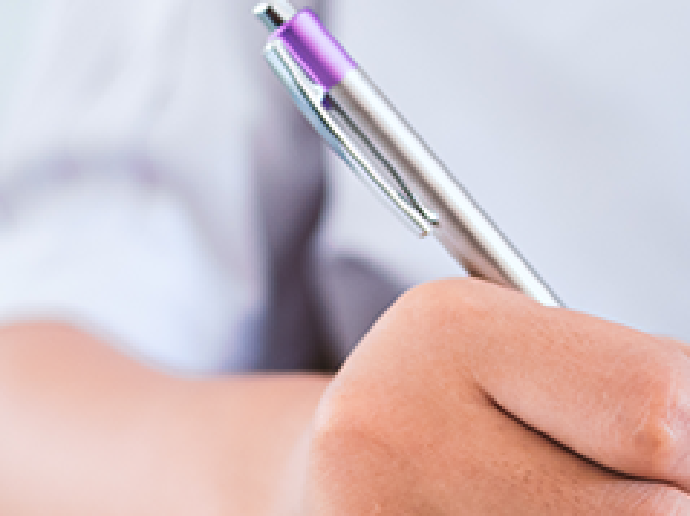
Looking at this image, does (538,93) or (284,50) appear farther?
(538,93)

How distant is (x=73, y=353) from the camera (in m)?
0.48

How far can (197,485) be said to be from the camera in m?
0.39

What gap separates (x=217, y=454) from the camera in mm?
387

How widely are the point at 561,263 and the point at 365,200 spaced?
0.08 meters

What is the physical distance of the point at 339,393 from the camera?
0.31 metres

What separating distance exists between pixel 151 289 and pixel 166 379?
9cm

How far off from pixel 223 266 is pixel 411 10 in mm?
124

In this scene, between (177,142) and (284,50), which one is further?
(177,142)

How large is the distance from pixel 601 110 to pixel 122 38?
20 cm

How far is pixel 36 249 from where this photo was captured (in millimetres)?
534

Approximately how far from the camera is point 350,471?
1.00 ft

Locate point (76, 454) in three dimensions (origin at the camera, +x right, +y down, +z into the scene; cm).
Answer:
(-8, 6, 43)

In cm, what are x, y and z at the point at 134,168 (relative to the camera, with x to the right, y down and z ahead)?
(-8, -3, 55)

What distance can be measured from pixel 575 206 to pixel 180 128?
0.15 m

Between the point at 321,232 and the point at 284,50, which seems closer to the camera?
the point at 284,50

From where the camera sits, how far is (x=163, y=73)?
1.83 feet

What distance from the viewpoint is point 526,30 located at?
54 cm

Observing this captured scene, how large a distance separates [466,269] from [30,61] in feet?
1.03

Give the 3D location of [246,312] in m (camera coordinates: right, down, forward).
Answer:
(-0.04, 0.02, 0.57)

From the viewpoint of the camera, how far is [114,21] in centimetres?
60
